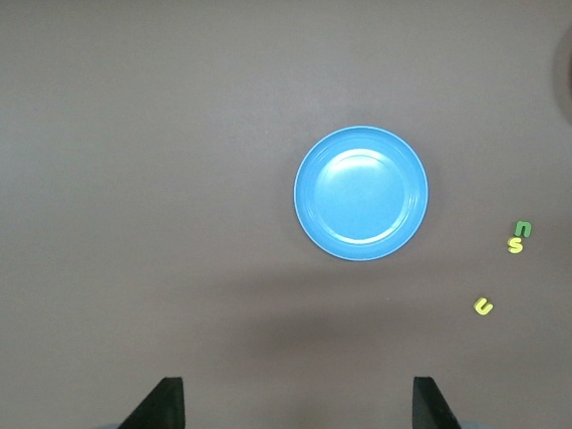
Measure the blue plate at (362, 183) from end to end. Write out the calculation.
Actual span ≈ 19.7 cm
Edges: (313, 241), (408, 146)
Span in pixels = √((408 - 313)² + (241 - 146)²) = 134 px
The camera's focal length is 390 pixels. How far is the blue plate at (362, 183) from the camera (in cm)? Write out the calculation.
Depth = focal length · actual span / span in pixels = 390 · 19.7 / 134 = 57.3 cm
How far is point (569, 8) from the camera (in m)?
0.558
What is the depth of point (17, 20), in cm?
55.5
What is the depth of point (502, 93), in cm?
57.6
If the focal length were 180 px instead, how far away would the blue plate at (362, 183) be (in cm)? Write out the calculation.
Depth = focal length · actual span / span in pixels = 180 · 19.7 / 134 = 26.5 cm
